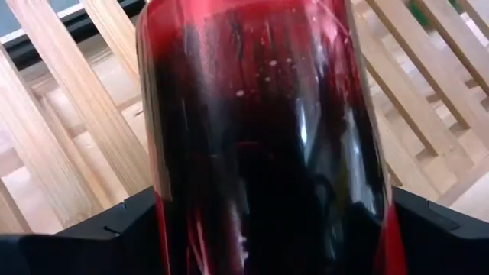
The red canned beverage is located 47 millimeters from the end effector's fingertips.
